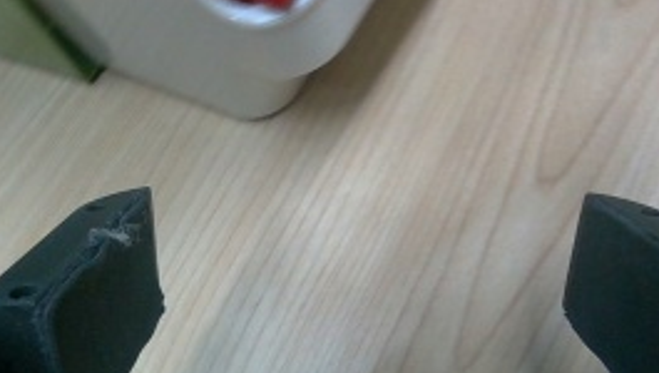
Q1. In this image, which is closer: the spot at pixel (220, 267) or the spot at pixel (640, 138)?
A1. the spot at pixel (640, 138)

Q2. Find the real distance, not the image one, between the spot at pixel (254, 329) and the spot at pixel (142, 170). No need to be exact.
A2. 82 mm

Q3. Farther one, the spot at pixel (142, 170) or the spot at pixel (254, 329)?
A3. the spot at pixel (142, 170)

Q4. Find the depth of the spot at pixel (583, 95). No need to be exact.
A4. 144 mm

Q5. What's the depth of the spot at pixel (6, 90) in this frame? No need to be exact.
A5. 263 mm

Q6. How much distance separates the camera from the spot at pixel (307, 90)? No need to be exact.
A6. 182 mm

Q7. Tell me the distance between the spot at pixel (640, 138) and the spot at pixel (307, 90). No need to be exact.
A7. 99 mm

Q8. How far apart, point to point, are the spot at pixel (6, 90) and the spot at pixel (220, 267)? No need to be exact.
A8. 180 mm

